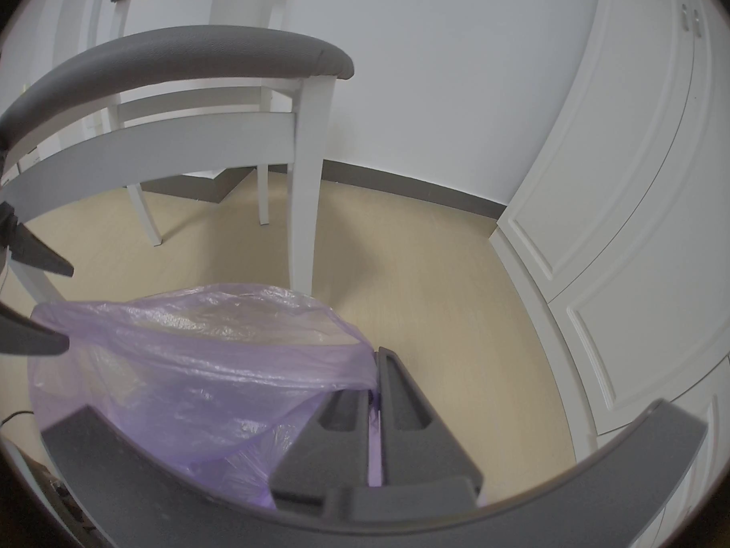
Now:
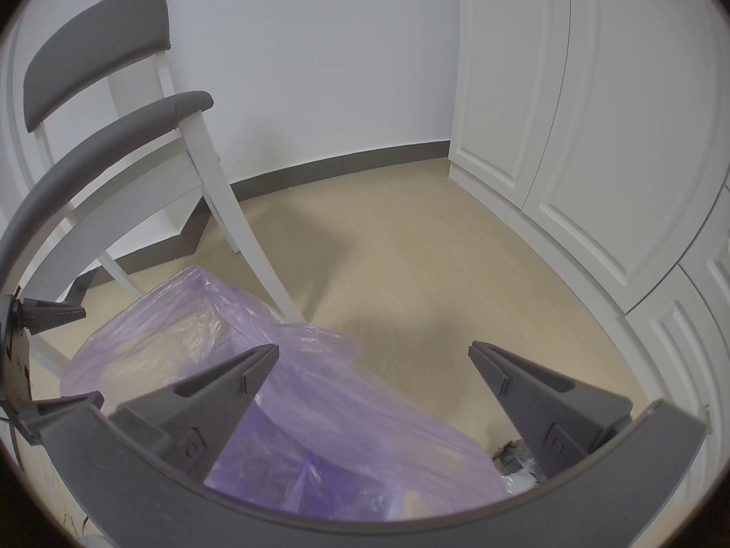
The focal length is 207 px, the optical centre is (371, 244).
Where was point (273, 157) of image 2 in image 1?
[335, 147]
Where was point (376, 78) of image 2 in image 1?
[464, 119]
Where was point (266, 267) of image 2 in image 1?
[307, 271]
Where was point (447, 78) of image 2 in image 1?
[525, 147]
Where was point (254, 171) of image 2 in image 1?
hidden
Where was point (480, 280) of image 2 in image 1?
[487, 356]
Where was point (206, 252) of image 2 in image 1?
[231, 208]
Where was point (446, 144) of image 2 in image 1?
[501, 208]
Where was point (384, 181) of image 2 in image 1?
[428, 217]
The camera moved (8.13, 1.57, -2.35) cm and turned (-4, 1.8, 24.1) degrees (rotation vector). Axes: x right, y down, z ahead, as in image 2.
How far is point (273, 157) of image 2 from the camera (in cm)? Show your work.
Same point in image 1: (335, 147)
Lens distortion: too large to triangulate
Depth ≈ 77.4 cm
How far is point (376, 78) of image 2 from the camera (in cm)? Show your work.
Same point in image 1: (464, 119)
Lens distortion: too large to triangulate
Depth ≈ 69.0 cm
